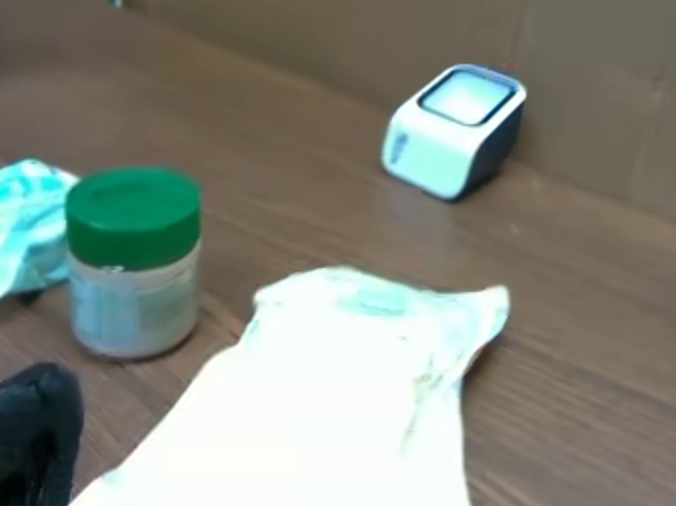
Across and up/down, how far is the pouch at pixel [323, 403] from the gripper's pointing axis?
4.5 centimetres left / 16.0 centimetres down.
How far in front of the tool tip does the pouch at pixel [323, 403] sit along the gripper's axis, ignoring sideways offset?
15.9 centimetres.
